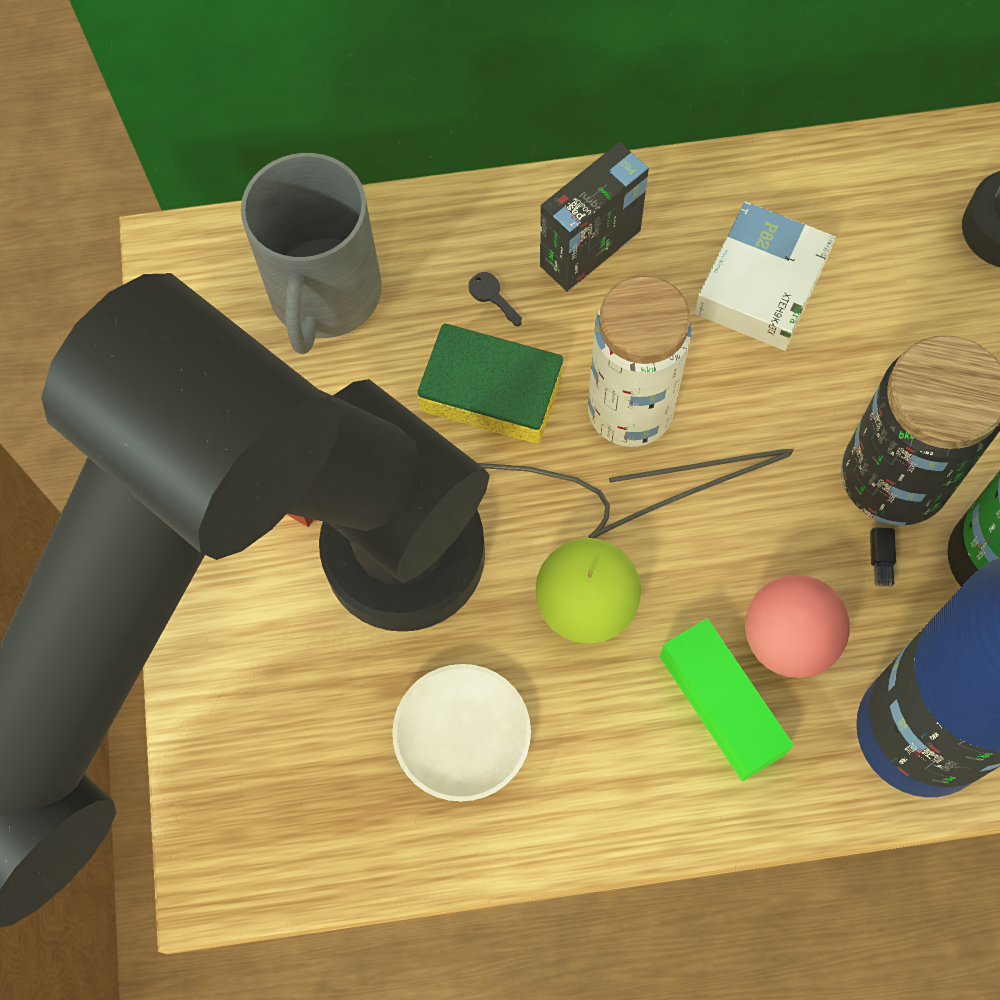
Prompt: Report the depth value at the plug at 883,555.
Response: Roughly 98.3 cm

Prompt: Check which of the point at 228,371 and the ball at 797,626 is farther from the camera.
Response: The ball at 797,626

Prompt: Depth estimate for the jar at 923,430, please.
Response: Roughly 87.1 cm

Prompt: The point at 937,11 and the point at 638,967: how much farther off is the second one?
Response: Roughly 38.7 cm

